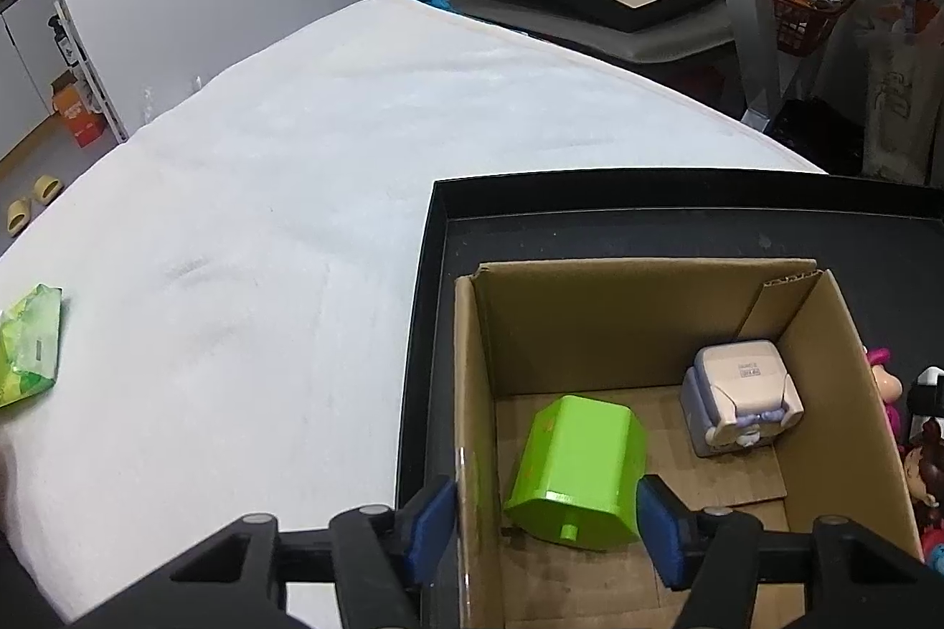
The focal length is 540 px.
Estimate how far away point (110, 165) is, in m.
0.452
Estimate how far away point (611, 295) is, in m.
0.217
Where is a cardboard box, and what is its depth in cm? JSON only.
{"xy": [851, 369], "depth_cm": 19.0}
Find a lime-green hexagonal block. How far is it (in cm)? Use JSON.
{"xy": [578, 469], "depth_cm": 20.5}
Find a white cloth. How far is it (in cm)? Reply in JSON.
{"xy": [266, 182], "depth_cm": 39.7}
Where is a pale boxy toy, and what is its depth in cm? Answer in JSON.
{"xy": [739, 401], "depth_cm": 22.6}
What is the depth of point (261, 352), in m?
0.306
